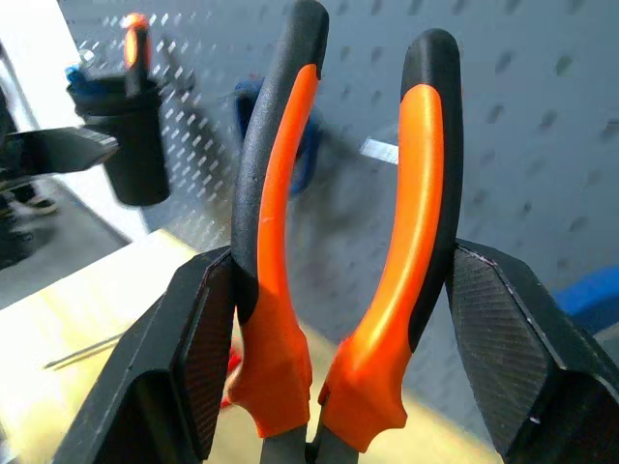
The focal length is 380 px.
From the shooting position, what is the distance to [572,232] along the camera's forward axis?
0.668 feet

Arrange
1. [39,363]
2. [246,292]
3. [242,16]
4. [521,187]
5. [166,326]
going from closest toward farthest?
[166,326] → [246,292] → [521,187] → [242,16] → [39,363]

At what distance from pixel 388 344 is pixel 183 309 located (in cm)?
4.5

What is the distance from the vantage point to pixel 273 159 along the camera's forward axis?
3.48 inches

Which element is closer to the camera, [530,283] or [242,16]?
[530,283]

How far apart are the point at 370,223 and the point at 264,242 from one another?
228mm

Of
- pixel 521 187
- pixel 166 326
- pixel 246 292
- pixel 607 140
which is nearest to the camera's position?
pixel 166 326

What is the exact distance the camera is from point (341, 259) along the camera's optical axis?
0.354 m

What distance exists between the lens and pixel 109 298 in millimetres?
542

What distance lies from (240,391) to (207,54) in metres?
0.331

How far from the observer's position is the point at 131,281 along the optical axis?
0.565m

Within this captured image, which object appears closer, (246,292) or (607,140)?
(246,292)

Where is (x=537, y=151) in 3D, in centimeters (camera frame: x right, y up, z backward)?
(12.2, 4.3, -19.5)

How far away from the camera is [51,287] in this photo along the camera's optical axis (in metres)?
0.582

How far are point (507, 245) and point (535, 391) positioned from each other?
0.632ft

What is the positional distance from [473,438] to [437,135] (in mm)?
334

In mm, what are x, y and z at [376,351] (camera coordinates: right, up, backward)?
(16, -26, -83)

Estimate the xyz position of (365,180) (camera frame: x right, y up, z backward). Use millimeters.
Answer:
(47, 40, -285)

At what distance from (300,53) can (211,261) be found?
0.055 meters

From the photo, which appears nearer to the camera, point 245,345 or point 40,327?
point 245,345

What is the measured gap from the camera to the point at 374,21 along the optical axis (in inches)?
8.71

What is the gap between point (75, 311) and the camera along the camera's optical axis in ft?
1.730

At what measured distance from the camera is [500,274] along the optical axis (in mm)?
73
